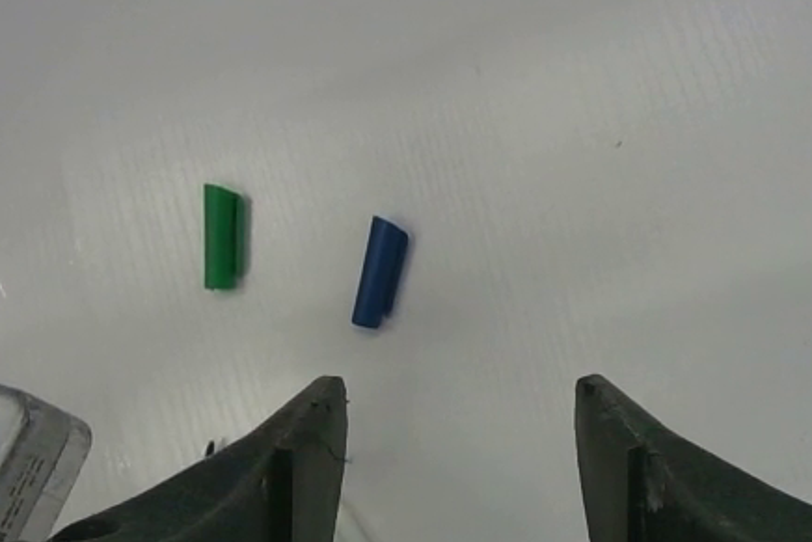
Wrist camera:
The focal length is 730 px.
Is the gripper on the left-hand side of the small blue pen cap at (388,239)?
(A) Yes (B) No
-> B
Seen from the wrist camera, is moving the small blue pen cap at (388,239) toward the green cap at (222,205) a move to the right or to the left?
(A) right (B) left
-> B
